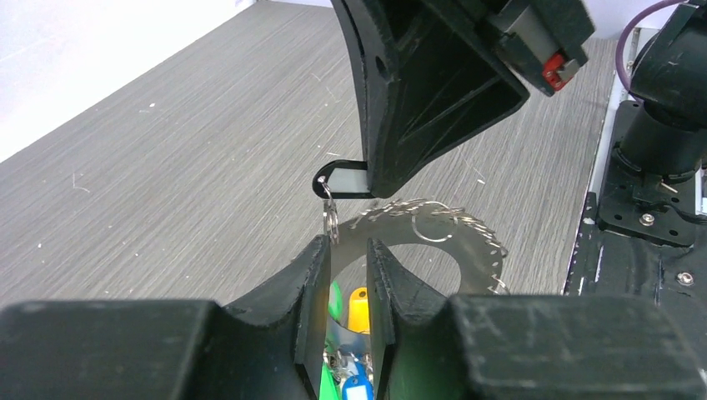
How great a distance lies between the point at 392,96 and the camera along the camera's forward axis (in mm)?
122

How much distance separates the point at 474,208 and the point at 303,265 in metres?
0.28

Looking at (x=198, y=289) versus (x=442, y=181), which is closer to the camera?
(x=198, y=289)

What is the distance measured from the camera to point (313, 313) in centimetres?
8.5

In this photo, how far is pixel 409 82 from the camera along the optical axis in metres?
0.12

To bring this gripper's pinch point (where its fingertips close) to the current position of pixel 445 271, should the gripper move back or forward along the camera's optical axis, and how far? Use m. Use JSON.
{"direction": "forward", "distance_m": 0.164}

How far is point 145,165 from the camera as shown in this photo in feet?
1.51

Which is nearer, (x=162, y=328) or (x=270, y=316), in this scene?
(x=162, y=328)

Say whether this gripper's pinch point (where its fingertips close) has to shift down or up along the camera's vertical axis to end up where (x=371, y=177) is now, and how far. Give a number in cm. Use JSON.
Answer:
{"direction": "up", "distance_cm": 2.9}

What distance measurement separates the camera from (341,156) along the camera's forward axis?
428 mm

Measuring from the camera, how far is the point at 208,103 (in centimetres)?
54.1

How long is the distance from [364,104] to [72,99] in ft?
2.09

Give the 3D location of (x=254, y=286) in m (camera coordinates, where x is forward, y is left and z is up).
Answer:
(0.326, 0.089, -0.076)

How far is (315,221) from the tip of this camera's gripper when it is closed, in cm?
22.1

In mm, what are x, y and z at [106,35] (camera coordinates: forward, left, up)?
(591, 410, 278)

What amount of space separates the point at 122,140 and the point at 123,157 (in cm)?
4.4

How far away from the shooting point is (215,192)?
0.41m

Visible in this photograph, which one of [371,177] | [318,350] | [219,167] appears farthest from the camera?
[219,167]

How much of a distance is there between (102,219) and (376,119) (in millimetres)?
400

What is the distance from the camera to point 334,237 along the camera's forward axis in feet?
0.60

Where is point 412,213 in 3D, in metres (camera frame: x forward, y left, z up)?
(0.184, -0.030, -0.006)

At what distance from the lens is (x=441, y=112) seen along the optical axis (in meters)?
0.14

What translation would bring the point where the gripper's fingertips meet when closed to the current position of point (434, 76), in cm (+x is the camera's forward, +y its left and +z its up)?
(-2.0, -3.2, 6.3)

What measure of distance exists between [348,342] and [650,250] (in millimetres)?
265

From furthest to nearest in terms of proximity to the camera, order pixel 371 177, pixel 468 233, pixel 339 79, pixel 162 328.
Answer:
1. pixel 339 79
2. pixel 468 233
3. pixel 371 177
4. pixel 162 328

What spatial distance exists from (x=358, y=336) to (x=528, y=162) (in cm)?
26.0

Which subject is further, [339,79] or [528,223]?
[339,79]
